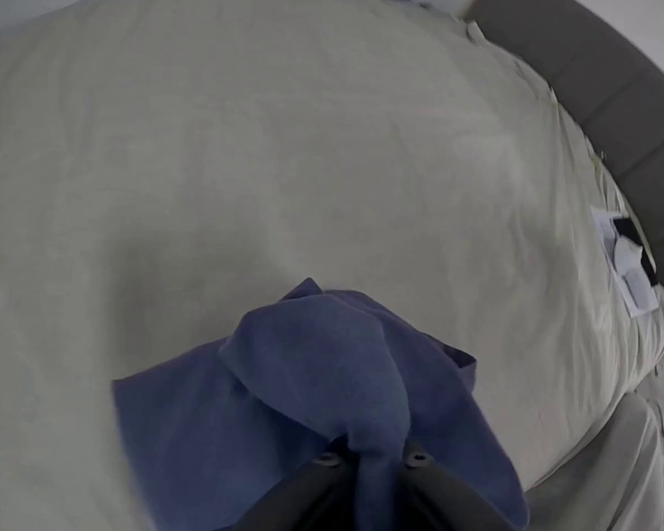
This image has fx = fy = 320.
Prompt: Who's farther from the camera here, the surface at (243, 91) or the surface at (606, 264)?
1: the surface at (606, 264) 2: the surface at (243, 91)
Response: 1

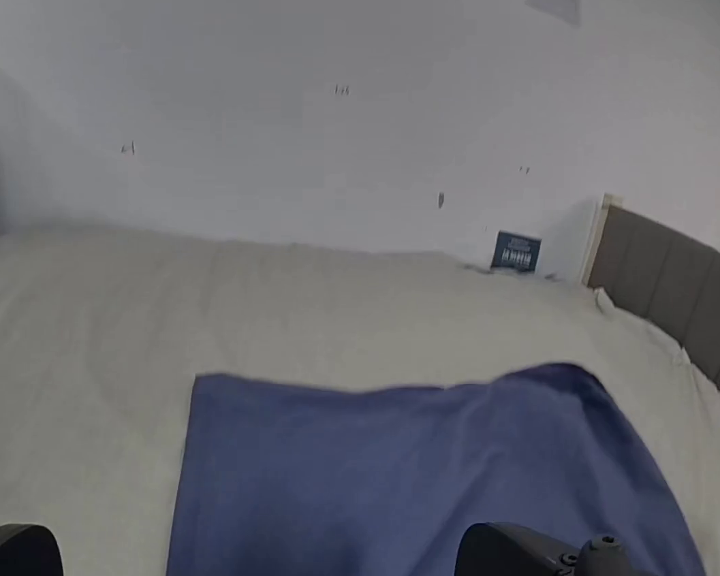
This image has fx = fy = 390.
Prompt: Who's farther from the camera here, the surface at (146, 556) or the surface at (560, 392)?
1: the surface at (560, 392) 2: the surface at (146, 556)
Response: 1

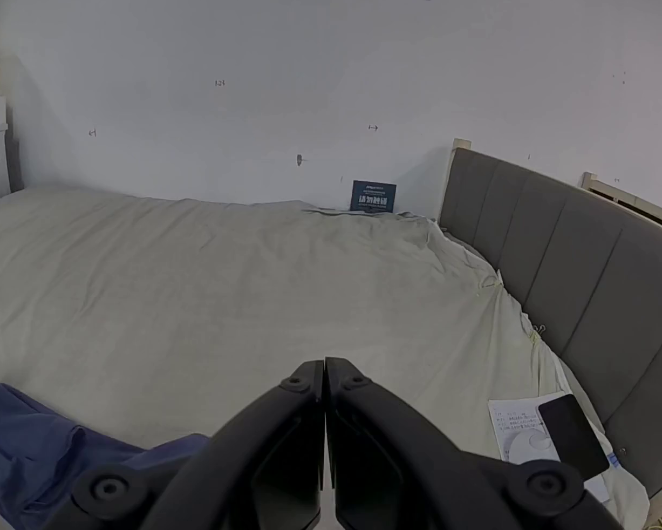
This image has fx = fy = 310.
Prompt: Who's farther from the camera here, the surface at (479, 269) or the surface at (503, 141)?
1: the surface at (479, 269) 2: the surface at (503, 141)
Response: 2

